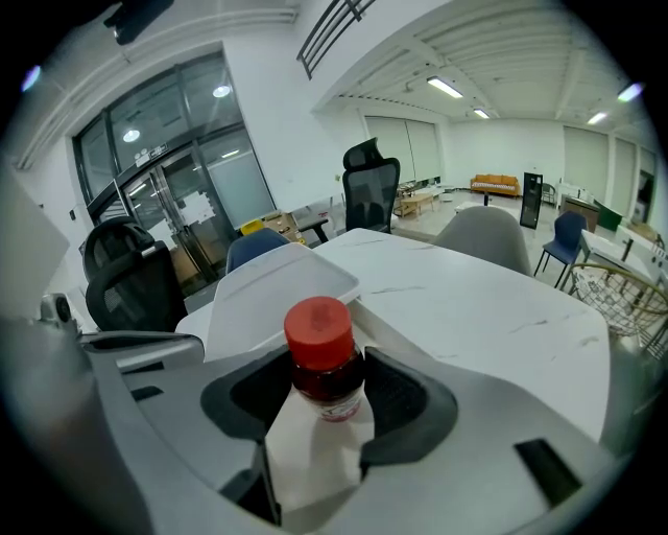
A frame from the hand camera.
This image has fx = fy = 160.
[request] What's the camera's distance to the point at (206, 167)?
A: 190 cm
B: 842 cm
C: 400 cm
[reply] A
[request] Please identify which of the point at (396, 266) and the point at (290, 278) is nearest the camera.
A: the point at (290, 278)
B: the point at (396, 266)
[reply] A
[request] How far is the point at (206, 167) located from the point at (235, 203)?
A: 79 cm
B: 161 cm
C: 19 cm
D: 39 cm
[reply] A
